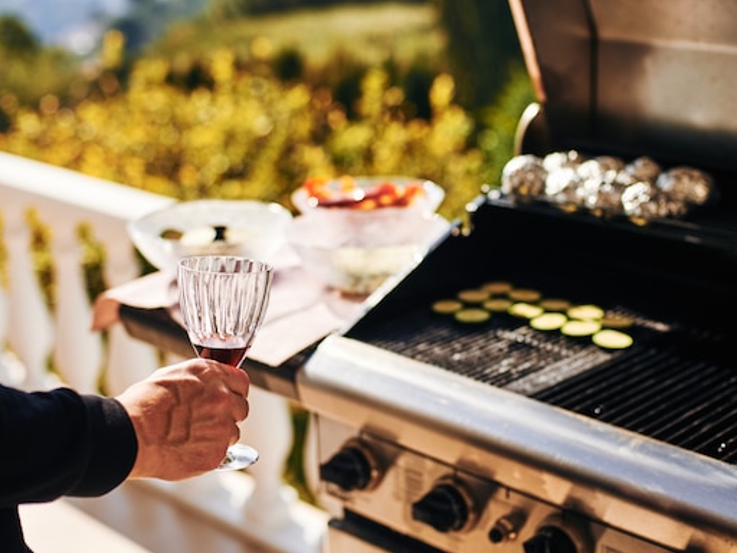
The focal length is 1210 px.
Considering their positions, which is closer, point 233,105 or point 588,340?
point 588,340

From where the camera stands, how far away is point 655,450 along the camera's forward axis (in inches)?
57.5

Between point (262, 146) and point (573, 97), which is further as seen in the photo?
point (262, 146)

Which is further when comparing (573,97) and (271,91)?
(271,91)

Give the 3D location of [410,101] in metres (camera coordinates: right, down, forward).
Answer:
(0.27, -1.13, 7.80)

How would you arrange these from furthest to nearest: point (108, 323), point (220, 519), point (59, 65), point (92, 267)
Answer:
point (59, 65) > point (92, 267) > point (220, 519) > point (108, 323)

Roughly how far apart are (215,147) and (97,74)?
12.6 ft

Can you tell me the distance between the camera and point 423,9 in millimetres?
9963

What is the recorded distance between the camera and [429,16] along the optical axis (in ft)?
31.8

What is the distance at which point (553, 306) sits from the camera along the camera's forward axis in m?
1.98

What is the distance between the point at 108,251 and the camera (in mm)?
3183

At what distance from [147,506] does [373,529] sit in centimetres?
159

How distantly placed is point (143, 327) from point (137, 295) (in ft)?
0.29

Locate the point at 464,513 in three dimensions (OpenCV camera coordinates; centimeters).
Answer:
(13, 33, 168)

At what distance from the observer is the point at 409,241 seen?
2.19 m

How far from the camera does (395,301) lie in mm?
1959

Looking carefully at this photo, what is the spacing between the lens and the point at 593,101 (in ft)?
7.25

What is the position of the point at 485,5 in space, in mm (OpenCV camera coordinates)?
(677, -1565, 6977)

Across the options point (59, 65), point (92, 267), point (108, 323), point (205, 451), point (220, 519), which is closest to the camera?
point (205, 451)

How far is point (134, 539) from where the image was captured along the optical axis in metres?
3.23

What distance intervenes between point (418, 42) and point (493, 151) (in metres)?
3.29

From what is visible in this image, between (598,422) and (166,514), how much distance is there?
2042mm

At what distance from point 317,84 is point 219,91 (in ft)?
5.01
